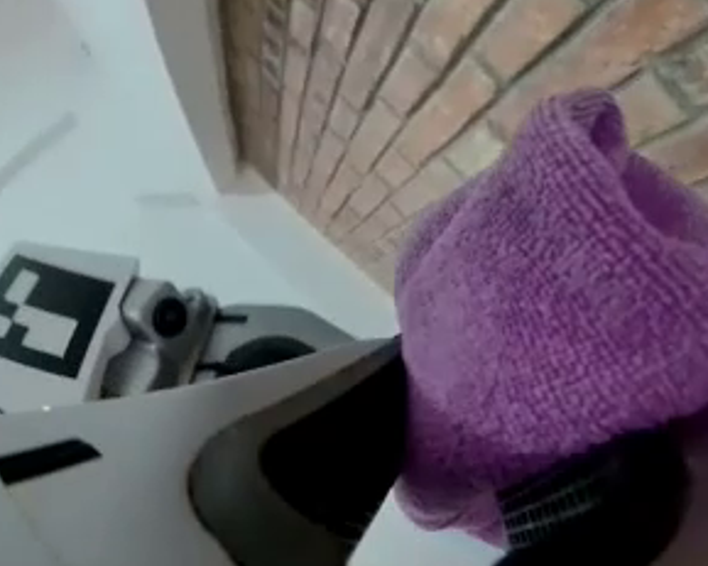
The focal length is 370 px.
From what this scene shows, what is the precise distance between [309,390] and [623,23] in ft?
0.93

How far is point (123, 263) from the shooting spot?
17.2 centimetres

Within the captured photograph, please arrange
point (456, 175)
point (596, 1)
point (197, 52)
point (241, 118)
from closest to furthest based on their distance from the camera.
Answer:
point (596, 1) → point (456, 175) → point (197, 52) → point (241, 118)

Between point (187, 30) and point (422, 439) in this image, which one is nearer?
point (422, 439)

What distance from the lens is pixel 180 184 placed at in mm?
1307

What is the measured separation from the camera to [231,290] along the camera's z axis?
1.33m

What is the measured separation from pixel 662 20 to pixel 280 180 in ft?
3.66

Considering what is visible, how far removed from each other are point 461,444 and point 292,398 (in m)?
0.04

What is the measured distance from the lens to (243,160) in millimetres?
1287

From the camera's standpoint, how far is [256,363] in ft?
0.60

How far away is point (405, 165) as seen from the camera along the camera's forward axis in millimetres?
543

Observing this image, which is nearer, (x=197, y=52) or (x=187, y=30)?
(x=187, y=30)

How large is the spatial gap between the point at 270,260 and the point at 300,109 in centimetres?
75.1

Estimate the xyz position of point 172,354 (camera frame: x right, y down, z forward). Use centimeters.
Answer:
(-7.9, 3.3, 16.8)

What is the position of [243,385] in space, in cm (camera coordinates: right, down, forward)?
(-2.3, 2.2, 8.3)

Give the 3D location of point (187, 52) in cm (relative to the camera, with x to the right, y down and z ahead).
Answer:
(-31.1, -36.9, 55.2)

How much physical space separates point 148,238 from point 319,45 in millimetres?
1129

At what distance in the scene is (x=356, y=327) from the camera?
1.37 meters

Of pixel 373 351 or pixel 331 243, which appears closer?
pixel 373 351

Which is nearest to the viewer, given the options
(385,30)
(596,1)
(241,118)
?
(596,1)

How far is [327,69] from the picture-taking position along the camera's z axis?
0.48 m

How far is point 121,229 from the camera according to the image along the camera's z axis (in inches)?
51.88

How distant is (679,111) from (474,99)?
0.20m
